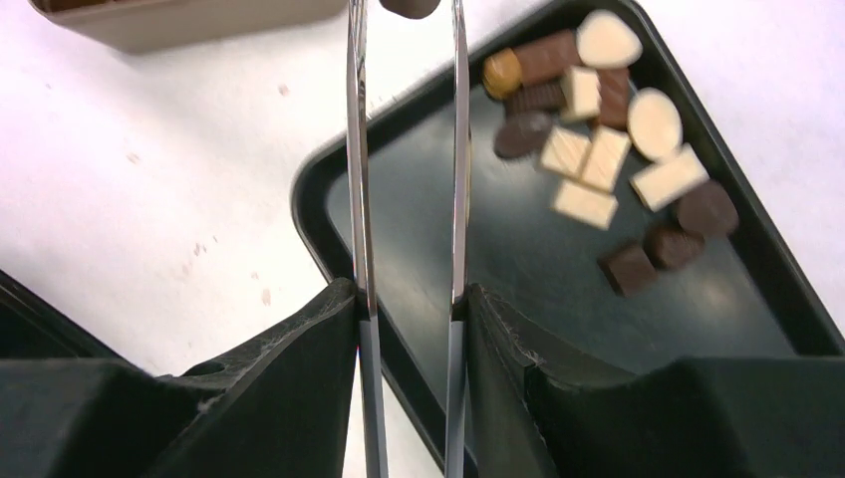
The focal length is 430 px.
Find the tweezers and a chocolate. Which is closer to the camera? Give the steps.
Tweezers: pixel (371, 331), depth ≈ 12.5 cm
Chocolate: pixel (705, 211), depth ≈ 24.6 cm
Compare the depths: 12.5 < 24.6
Closer to the camera: tweezers
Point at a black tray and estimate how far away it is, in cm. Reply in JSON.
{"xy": [734, 306], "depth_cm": 26.4}
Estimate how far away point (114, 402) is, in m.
0.032
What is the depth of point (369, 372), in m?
0.124
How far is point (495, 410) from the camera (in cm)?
7.7
